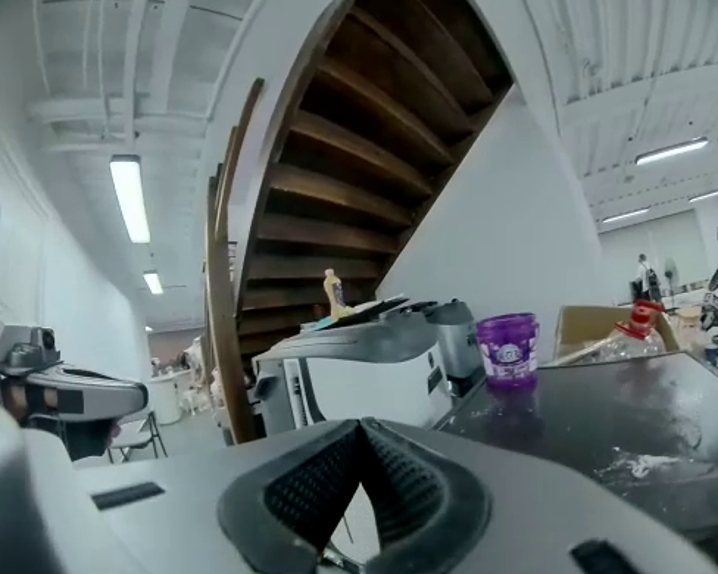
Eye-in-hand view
Prompt: At which pixel can you see a curved staircase, and how far away, in centimeters? If it isn't there, say 'N/A'.
Response: (370, 114), 101 cm

Prompt: I want to know how far the point at (448, 295) is from the camera. Give it in centimeters. Just the number.
Response: 159

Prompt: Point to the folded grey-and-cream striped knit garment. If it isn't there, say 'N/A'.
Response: N/A

Prompt: Could you figure out which of the point at (208, 250) and the point at (359, 396) is farther away?
Response: point at (208, 250)

